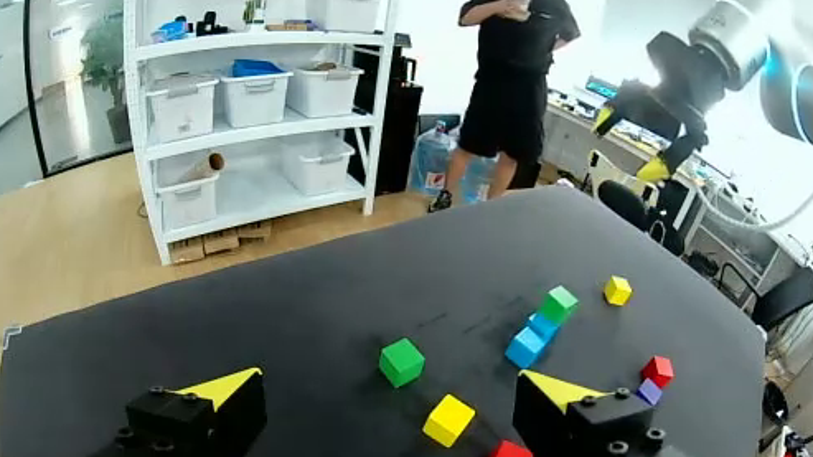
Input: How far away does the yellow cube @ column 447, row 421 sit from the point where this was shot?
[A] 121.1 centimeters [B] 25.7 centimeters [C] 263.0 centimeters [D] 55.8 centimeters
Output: B
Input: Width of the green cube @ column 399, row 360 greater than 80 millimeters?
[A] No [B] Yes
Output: A
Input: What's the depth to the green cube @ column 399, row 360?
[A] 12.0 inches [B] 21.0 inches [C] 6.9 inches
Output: A
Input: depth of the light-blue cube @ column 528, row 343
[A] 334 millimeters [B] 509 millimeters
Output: A
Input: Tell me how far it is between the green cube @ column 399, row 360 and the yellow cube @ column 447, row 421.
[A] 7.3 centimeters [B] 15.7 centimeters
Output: A
